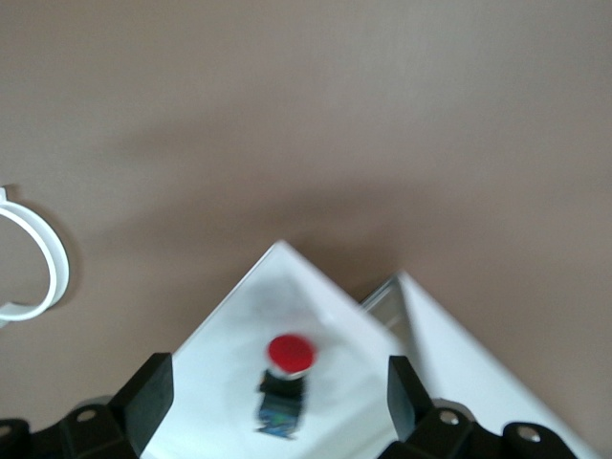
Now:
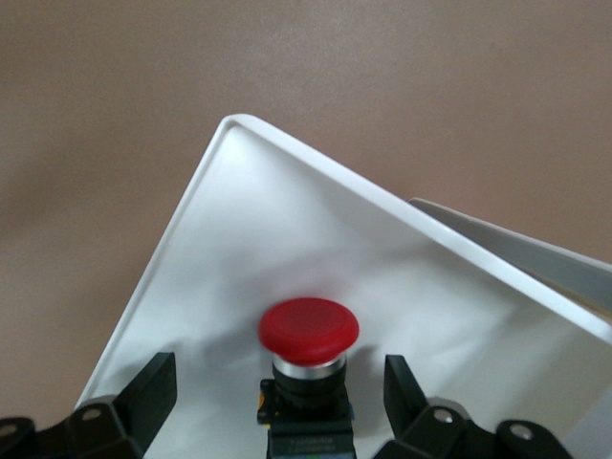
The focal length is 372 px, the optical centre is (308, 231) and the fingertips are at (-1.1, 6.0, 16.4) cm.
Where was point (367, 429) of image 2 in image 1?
[315, 411]
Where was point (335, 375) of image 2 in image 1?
[298, 379]
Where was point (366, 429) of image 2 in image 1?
[314, 411]
